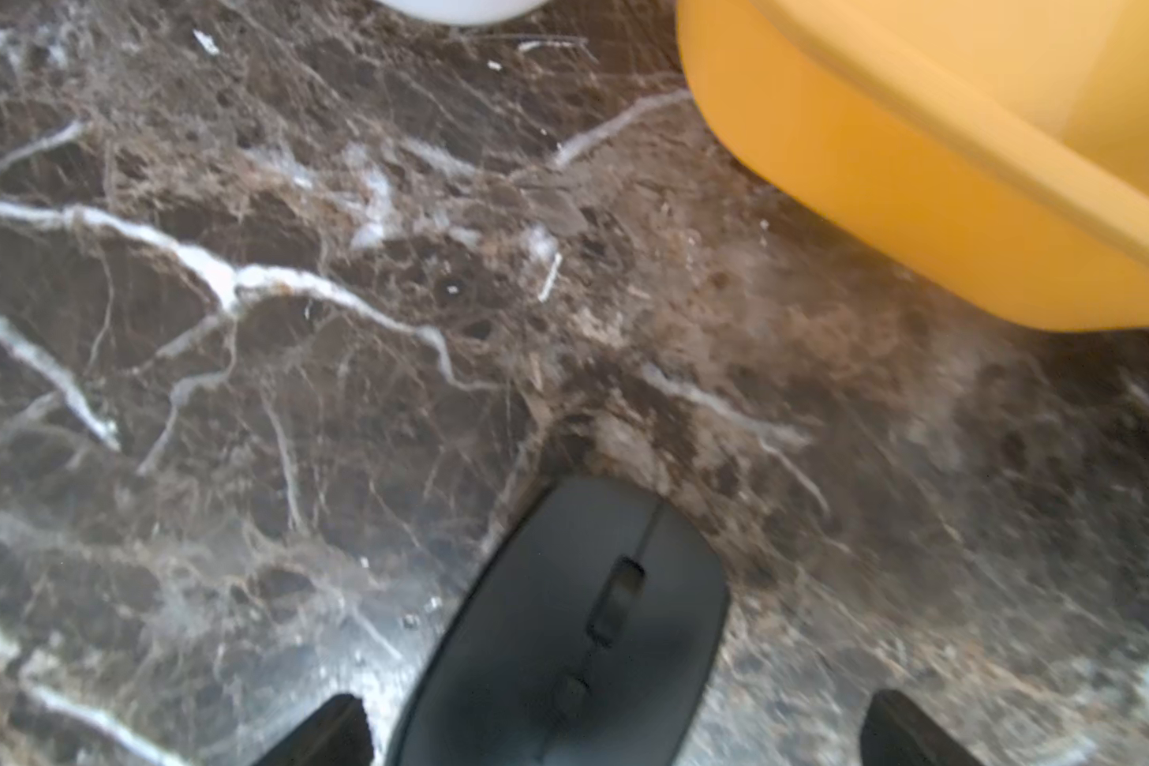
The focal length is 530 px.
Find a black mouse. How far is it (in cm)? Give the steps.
Position in the image: (543, 726)
Edge pixels: (443, 639), (670, 762)
Size in the image = sqrt((670 - 443)**2 + (762 - 639)**2) = 258 px
Actual size ~ 6.3 cm
Depth = focal length * actual size / size in the image = 530 * 6.3 / 258 = 12.9 cm
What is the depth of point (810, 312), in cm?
14.1
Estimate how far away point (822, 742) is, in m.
0.14
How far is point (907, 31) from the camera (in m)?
0.14
